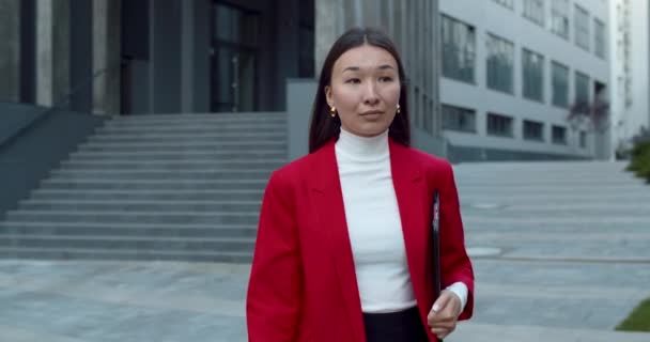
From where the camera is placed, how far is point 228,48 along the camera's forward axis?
1000 inches

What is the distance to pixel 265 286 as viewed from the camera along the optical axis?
2.51 metres

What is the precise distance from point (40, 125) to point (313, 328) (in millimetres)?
13669

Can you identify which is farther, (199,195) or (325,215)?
(199,195)

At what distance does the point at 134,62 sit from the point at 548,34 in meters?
36.1

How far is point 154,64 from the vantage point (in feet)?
72.5

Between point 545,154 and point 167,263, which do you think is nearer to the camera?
point 167,263

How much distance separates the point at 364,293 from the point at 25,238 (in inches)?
461

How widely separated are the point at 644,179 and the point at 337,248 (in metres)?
20.9

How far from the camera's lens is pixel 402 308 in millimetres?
2484

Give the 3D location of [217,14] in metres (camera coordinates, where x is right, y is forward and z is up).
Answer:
(-3.00, 24.77, 4.37)

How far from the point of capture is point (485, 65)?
141ft

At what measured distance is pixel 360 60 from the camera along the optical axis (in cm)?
247

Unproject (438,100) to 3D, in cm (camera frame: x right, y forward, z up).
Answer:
(385, 3005, 237)

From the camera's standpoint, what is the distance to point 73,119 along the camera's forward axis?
16.2m

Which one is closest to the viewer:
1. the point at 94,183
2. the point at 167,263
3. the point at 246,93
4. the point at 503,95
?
the point at 167,263

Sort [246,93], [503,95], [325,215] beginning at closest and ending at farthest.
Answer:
[325,215]
[246,93]
[503,95]

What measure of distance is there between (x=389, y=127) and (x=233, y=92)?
23.4 metres

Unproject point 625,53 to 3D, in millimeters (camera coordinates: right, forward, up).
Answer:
(25030, 73875, 9736)

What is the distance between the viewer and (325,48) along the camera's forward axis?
15.6 meters

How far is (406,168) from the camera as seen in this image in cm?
254

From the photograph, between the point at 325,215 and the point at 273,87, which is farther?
the point at 273,87

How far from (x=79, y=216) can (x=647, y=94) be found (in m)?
71.8
